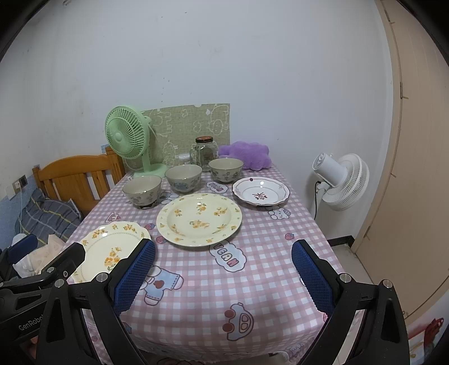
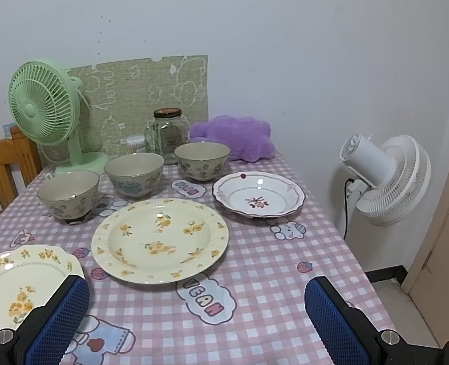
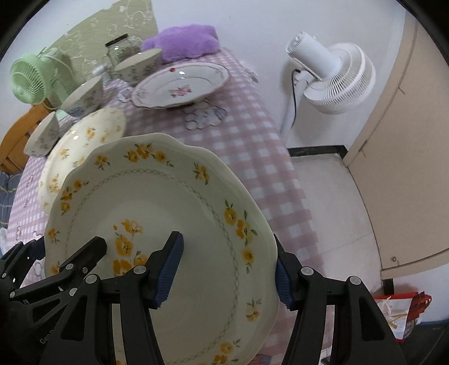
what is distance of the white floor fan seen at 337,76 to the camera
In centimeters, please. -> 32.3 cm
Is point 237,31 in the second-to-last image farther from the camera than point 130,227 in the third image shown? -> Yes
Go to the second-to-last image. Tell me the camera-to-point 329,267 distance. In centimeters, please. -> 37.7 cm
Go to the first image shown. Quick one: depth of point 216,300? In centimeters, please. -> 25.0 cm
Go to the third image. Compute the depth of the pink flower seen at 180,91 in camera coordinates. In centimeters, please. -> 26.9 cm
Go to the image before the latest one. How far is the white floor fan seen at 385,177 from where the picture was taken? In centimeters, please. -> 68.2 cm
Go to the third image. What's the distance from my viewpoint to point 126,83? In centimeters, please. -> 34.5 cm
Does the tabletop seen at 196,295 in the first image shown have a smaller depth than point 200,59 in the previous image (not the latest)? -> Yes
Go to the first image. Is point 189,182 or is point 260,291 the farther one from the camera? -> Point 189,182
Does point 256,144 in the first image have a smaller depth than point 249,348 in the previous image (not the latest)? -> No
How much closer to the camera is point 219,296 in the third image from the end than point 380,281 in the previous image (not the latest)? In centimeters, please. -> 97.2 cm
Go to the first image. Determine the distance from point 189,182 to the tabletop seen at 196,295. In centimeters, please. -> 33.9 cm
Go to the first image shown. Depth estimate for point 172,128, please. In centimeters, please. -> 72.7 cm
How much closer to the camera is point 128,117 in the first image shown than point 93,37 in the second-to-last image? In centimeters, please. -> 13.5 cm
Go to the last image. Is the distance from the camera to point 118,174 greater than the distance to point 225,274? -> Yes
